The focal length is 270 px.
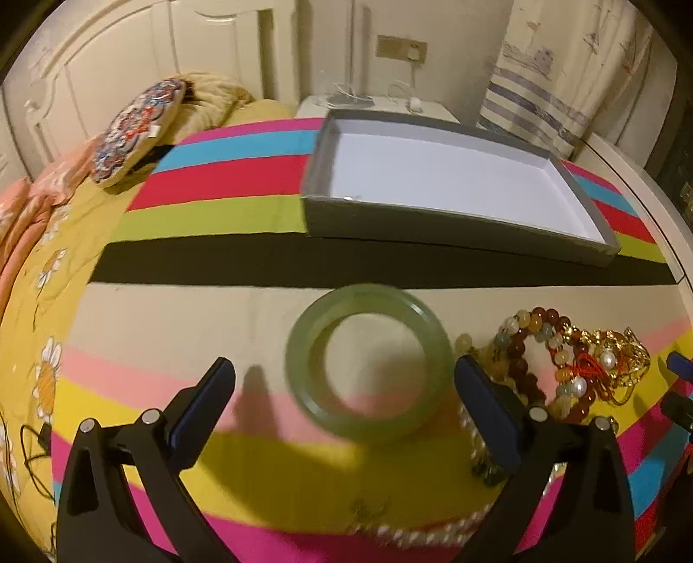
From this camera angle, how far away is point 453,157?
249 millimetres

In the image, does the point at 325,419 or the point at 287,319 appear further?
the point at 287,319

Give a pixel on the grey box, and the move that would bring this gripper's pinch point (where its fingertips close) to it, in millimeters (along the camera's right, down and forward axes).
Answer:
(454, 182), offset (102, -131, 92)

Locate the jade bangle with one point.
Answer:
(369, 363)

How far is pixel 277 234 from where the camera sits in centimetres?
18.0

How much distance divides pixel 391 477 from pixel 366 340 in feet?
0.24

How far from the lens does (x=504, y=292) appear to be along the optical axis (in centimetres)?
15.6

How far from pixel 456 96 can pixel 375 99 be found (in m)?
0.33

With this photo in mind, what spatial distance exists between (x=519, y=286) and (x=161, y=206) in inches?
12.16

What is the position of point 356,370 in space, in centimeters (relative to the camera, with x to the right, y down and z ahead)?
(0.5, 4.3, 13.0)

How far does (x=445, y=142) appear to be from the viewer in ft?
0.87

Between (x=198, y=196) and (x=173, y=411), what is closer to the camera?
(x=173, y=411)

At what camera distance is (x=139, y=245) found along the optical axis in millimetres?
175

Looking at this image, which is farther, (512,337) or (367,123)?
(367,123)

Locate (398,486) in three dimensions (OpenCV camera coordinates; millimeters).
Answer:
(24, 93, 96)

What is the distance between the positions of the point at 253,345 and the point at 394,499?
107 mm

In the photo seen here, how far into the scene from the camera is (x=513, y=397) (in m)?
0.07

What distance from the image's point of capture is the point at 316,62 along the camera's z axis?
68.7 centimetres

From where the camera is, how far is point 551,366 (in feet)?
0.41
